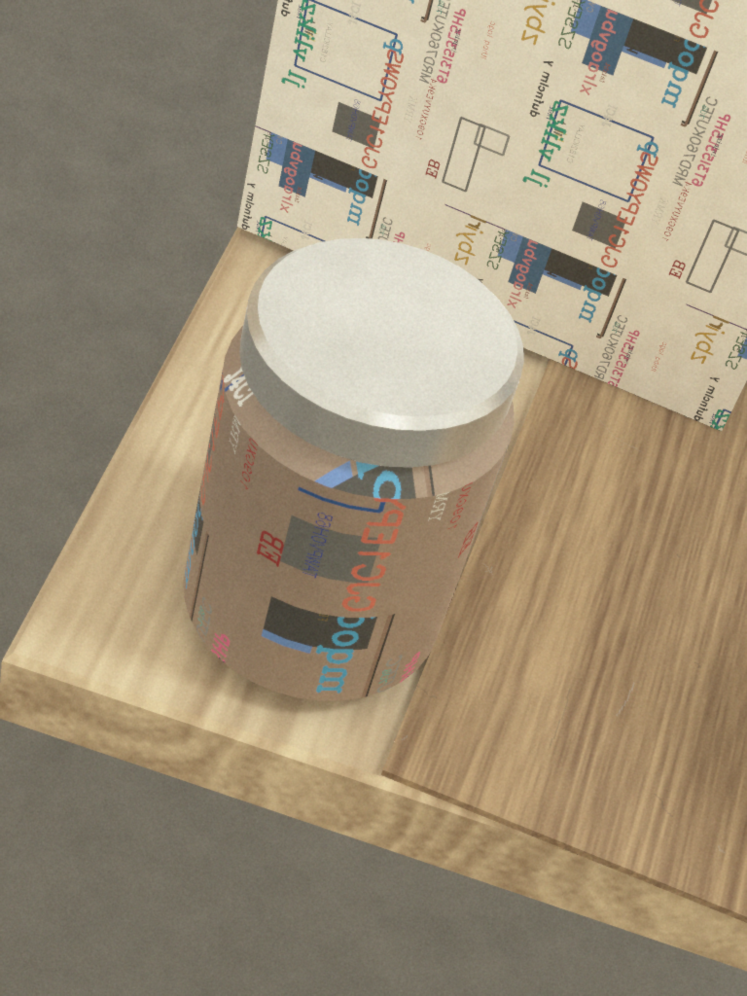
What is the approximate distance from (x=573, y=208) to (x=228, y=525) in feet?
0.536

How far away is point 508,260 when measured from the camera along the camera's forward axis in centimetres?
50.1

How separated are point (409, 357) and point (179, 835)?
108.8 cm

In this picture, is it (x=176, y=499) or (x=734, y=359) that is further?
(x=734, y=359)

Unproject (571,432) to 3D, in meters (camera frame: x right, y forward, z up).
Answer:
(0.059, 0.498, 0.020)

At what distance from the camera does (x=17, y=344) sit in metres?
1.742

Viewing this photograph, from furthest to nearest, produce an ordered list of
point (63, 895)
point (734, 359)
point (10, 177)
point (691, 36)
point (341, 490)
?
point (10, 177) → point (63, 895) → point (734, 359) → point (691, 36) → point (341, 490)

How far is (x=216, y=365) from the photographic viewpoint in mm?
490

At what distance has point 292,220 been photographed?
1.711 ft

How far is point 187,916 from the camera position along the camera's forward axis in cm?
133.5

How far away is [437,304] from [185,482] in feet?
0.379

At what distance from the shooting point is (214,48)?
2.199 m

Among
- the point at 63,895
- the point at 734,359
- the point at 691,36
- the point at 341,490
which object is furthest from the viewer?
the point at 63,895

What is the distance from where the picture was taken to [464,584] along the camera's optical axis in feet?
1.469

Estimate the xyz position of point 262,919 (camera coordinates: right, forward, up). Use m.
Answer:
(-0.090, 1.347, -0.340)

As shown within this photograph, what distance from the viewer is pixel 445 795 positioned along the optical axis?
400mm

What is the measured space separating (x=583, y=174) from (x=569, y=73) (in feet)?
0.101

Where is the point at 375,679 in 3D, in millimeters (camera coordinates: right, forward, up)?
(1, 403, -44)

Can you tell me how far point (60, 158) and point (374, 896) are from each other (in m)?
1.010

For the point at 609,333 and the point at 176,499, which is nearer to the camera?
the point at 176,499

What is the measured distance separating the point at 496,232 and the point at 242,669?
167 millimetres

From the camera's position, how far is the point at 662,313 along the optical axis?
492 millimetres
